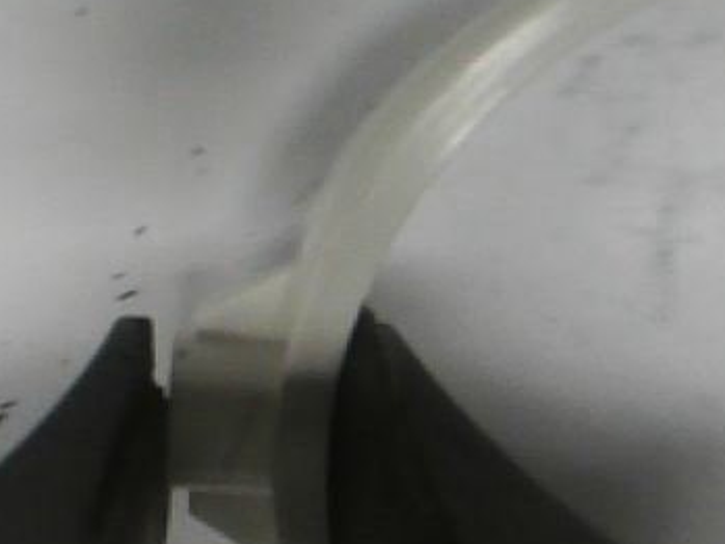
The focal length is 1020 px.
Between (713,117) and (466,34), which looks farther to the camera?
(713,117)

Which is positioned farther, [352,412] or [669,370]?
[669,370]

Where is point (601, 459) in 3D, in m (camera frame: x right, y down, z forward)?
(0.034, 0.027, 0.155)

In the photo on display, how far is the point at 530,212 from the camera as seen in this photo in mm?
147

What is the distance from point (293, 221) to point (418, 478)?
5.7cm

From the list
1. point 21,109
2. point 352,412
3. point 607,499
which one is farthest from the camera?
point 607,499

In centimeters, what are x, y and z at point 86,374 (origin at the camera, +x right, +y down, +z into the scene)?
(-2.9, 1.1, 10.7)

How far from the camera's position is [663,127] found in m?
0.15

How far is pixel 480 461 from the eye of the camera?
0.09 metres

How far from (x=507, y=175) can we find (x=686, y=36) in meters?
0.03

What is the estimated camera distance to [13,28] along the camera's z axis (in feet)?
0.44

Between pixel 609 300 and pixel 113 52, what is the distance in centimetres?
7.8

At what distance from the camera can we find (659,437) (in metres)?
0.15

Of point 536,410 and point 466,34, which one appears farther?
point 536,410

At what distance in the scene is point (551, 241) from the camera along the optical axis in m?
0.15

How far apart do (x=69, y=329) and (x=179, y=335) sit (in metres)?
0.03

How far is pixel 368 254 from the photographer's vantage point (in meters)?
0.12

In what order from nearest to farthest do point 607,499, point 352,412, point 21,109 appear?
1. point 352,412
2. point 21,109
3. point 607,499

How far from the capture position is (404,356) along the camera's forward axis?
0.12 meters

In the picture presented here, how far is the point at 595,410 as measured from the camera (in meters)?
0.15

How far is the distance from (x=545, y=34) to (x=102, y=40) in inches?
2.34

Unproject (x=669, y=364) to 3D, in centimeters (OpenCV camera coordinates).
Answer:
(4.3, 1.3, 15.3)
